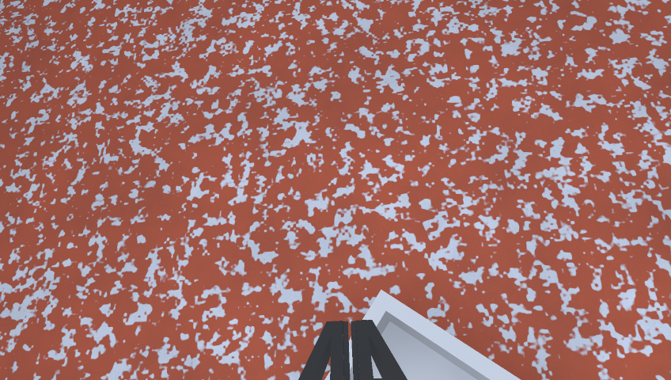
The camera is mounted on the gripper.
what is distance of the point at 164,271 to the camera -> 11.7 inches
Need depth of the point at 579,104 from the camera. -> 11.7 inches
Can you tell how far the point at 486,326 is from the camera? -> 10.0 inches
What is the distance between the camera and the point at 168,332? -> 11.1 inches
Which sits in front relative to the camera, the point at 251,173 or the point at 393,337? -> The point at 393,337
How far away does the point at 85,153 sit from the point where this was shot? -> 13.6 inches
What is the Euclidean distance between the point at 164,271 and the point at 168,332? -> 1.6 inches
